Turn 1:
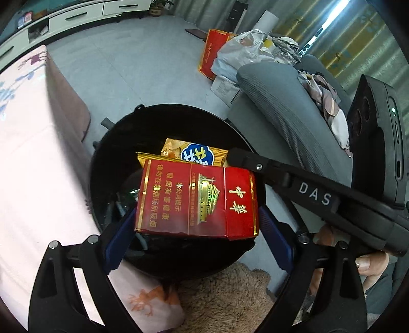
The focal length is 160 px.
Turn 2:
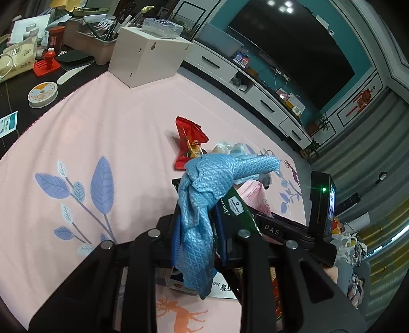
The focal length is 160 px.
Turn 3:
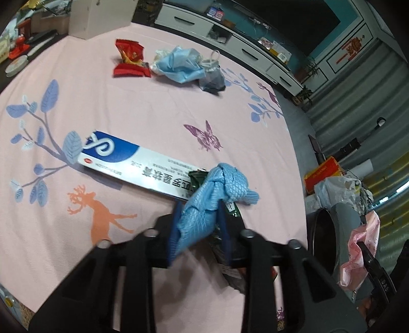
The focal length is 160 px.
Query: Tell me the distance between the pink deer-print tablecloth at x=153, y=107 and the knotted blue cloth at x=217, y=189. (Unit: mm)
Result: Somewhere around 155 mm.
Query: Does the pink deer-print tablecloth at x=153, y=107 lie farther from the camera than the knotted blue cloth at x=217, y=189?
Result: Yes.
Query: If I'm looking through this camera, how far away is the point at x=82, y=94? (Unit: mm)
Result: Around 165 mm.
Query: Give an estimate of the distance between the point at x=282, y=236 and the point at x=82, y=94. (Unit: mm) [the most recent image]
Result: That's roughly 388 mm.
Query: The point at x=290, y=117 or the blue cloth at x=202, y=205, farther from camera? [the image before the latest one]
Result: I think the point at x=290, y=117.
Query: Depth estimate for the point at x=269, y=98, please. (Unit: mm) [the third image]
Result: Its depth is about 436 mm.
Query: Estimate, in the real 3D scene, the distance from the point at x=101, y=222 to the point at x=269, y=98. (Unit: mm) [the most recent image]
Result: Roughly 521 mm.
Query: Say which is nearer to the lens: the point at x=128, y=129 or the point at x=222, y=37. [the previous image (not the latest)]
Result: The point at x=128, y=129 is nearer.
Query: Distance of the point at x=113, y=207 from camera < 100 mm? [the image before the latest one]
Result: No.
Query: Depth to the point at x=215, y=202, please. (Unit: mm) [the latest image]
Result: It's about 121 mm away.
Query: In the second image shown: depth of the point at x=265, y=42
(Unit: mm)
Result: Estimated at 1332 mm.
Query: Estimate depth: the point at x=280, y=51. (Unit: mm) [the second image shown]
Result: Looks like 1352 mm.
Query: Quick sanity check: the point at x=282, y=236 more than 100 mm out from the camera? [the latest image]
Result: Yes.
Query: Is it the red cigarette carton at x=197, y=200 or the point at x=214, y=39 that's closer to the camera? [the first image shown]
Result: The red cigarette carton at x=197, y=200 is closest.
